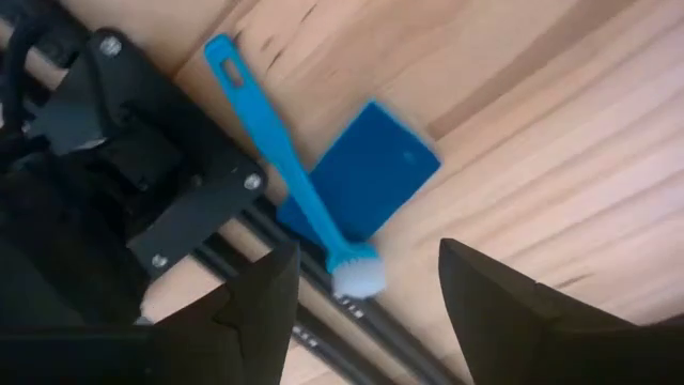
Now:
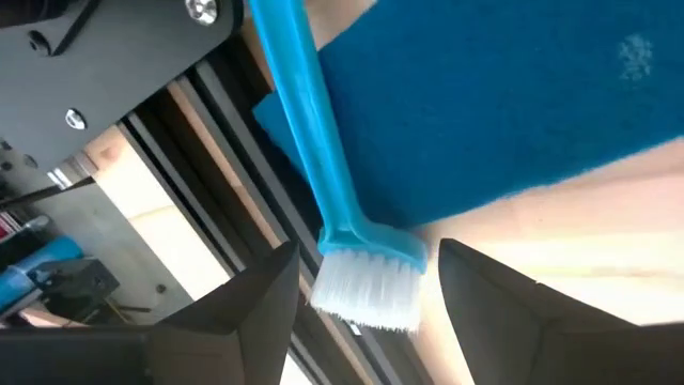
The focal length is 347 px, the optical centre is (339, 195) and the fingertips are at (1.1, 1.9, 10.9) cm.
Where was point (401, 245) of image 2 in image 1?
[366, 249]
